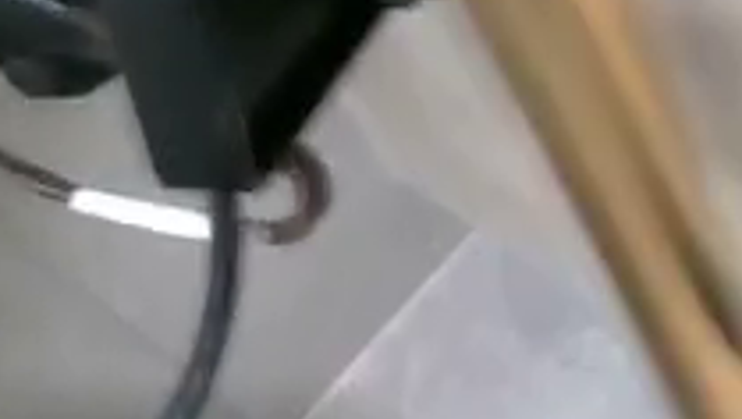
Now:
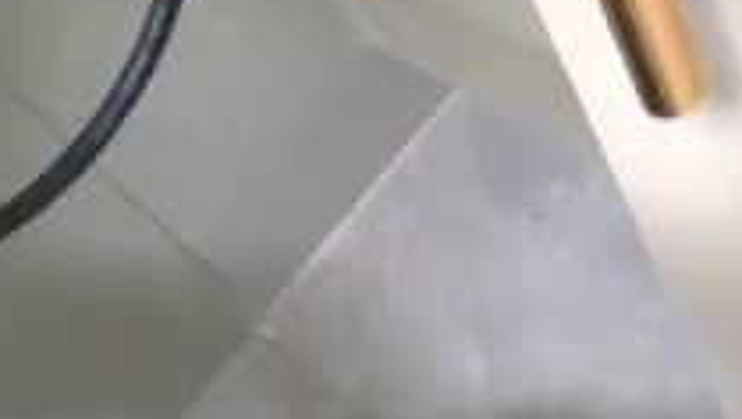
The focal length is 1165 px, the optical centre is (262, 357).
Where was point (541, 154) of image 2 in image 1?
[573, 290]
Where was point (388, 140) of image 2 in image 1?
[412, 265]
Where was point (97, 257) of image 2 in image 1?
[95, 407]
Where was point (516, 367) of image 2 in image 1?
out of view
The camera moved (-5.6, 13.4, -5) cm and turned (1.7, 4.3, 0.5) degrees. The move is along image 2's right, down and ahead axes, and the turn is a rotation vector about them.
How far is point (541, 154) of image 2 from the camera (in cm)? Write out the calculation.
Same point in image 1: (573, 290)
Lens distortion: small
Corrected for the turn = (573, 290) rotated by (-1.7, -4.3, -0.5) degrees = (480, 323)
Shift in y = 323 - 154 = 169 px
Pixels from centre = 323 - 357 = -34 px
Depth = (focal length * move down - pixels from centre * move ahead) / shift = (1165 * 13.4 - (-34) * (-5)) / 169 = (15611 - 170) / 169 = 15441 / 169 = 91.4 cm
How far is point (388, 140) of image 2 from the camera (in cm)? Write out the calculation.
Same point in image 1: (412, 265)
Lens distortion: small
Corrected for the turn = (412, 265) rotated by (-1.7, -4.3, -0.5) degrees = (323, 299)
Shift in y = 299 - 140 = 159 px
Pixels from centre = 299 - 357 = -58 px
Depth = (focal length * move down - pixels from centre * move ahead) / shift = (1165 * 13.4 - (-58) * (-5)) / 159 = (15611 - 290) / 159 = 15321 / 159 = 96.4 cm
